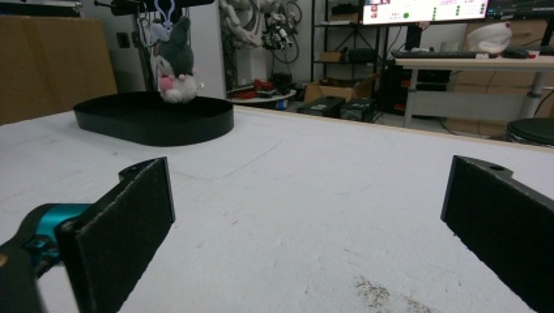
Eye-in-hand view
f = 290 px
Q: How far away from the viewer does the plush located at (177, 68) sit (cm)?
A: 43.6 cm
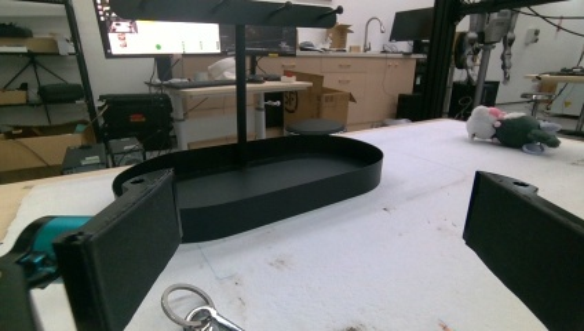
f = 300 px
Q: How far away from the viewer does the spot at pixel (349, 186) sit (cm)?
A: 30.3 cm
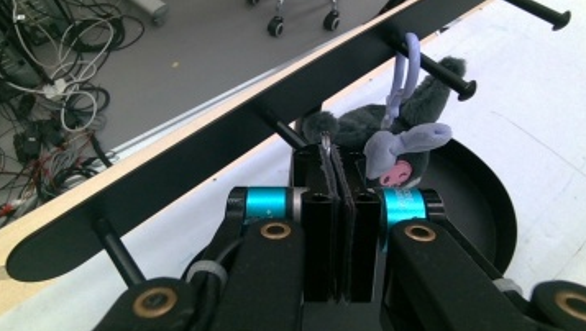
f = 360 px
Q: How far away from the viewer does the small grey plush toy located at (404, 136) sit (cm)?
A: 17.8 cm
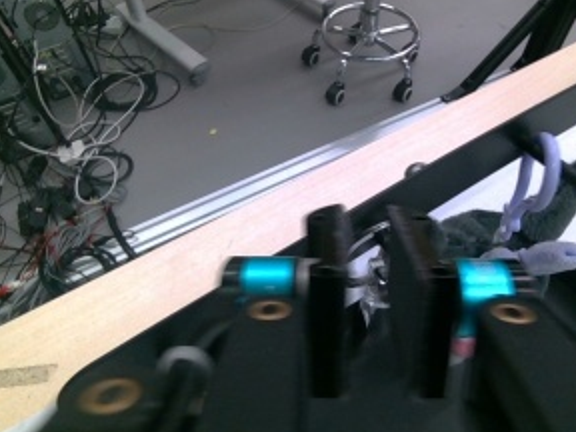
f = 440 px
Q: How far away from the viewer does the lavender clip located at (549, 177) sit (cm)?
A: 13.4 cm
